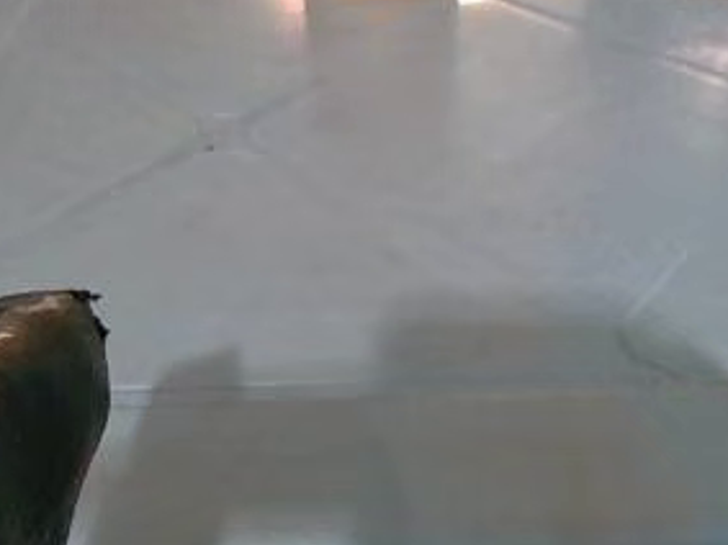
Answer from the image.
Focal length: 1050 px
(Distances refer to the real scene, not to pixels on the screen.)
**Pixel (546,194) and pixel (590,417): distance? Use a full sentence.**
The segment joining pixel (546,194) and pixel (590,417) has a length of 72 mm.

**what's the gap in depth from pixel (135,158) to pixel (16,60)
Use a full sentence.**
Subtracting the depth of pixel (135,158) from that of pixel (16,60) gives 57 mm.

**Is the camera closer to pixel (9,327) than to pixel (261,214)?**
Yes.

